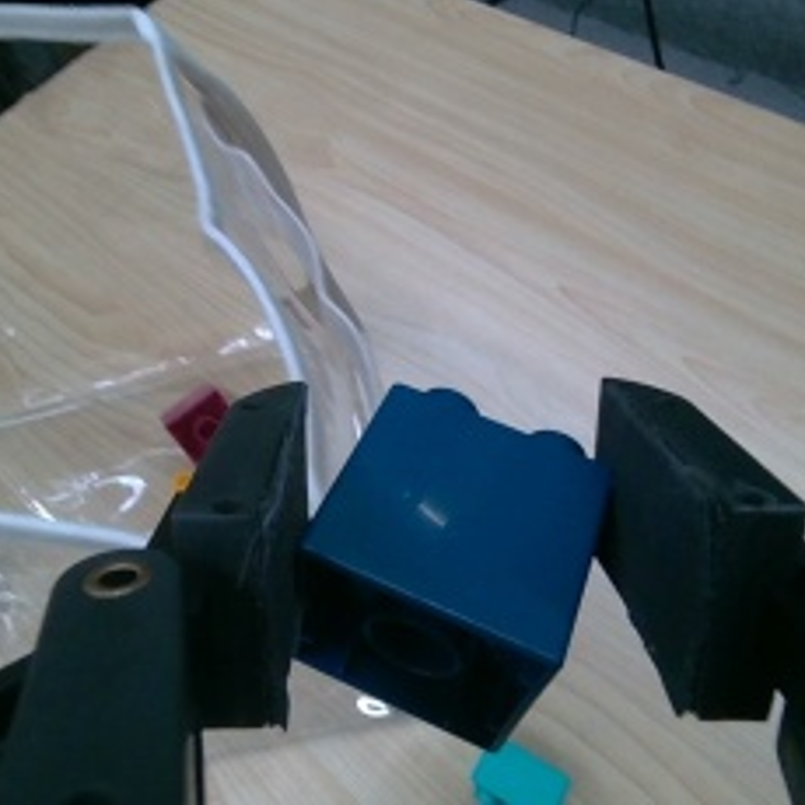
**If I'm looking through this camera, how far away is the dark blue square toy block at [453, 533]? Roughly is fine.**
~90 mm.

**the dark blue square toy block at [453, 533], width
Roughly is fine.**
~31 mm.

